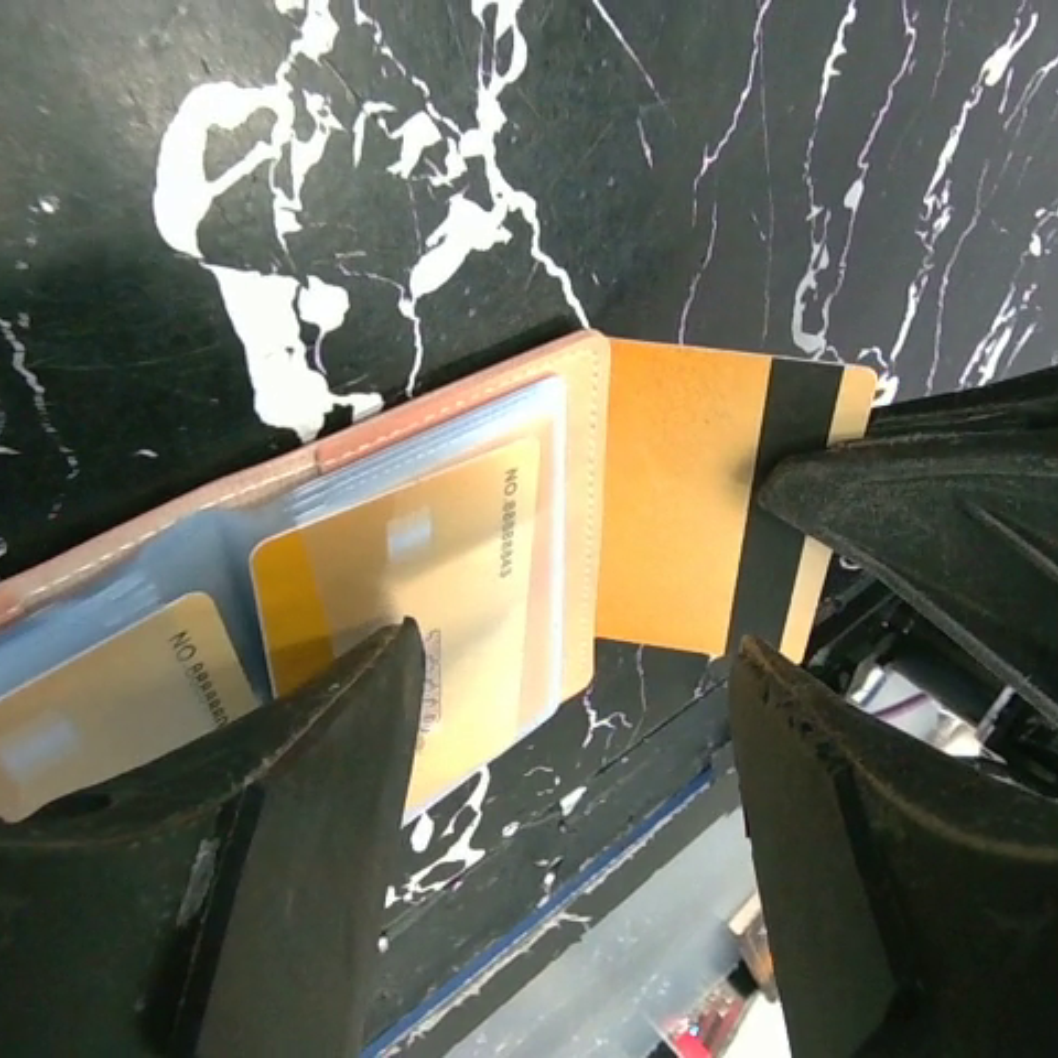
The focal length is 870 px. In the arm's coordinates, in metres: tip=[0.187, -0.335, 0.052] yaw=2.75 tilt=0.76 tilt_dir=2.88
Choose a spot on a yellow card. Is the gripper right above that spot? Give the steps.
Yellow card: pixel (159, 684)
Spot straight below the gripper: (488, 573)
Gap right in the image ≈ -0.056 m
Gap up in the image ≈ 0.016 m (as if seen from straight overhead; perspective puts the point's pixel below the landing spot)
Image right, in the arm's axes = (cos(yaw), sin(yaw)) = (cos(2.75), sin(2.75)) = (-0.924, 0.382)
Image up, in the arm's axes = (-sin(yaw), cos(yaw)) = (-0.382, -0.924)
Move = gap right × image right + gap up × image up = -0.056 × (-0.924, 0.382) + 0.016 × (-0.382, -0.924) = (0.046, -0.036) m
Goal = tip + move = (0.187, -0.335) + (0.046, -0.036) = (0.233, -0.371) m
Length of the move = √(0.046² + (-0.036)²) = 0.058 m
Lined up (within 0.02 m)? 0.058 ≥ 0.02, so no
